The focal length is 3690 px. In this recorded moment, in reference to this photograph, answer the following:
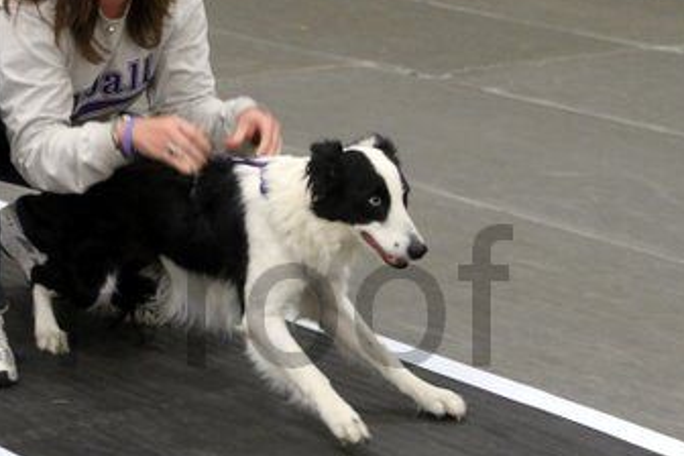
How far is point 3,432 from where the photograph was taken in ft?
20.4

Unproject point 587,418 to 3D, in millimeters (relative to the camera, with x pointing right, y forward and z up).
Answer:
(428, 6463, -332)

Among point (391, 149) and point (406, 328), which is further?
point (406, 328)

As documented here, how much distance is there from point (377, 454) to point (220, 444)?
27 cm

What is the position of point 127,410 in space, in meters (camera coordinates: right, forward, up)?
(-0.37, 6.44, -0.32)

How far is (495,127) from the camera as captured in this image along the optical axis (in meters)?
10.4

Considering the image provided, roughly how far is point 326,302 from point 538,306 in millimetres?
1319

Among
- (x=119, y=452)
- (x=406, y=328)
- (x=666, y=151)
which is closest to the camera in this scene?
(x=119, y=452)

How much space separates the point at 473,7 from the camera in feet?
45.9

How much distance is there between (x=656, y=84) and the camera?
457 inches

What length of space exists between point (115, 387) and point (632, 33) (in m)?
6.79

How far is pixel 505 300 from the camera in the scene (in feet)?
25.2

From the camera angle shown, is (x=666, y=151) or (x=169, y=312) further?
(x=666, y=151)

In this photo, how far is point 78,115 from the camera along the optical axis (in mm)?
6992

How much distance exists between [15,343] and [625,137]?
3.56m

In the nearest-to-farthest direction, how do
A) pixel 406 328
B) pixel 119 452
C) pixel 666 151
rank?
1. pixel 119 452
2. pixel 406 328
3. pixel 666 151

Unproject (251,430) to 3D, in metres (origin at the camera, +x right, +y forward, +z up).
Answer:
(-0.15, 6.30, -0.35)

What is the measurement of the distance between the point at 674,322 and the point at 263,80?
13.3ft

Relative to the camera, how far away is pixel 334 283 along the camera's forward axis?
6312 millimetres

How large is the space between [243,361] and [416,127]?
11.5ft

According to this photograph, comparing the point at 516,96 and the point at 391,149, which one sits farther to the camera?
the point at 516,96

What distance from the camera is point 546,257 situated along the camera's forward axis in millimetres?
8241

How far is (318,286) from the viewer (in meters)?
6.33
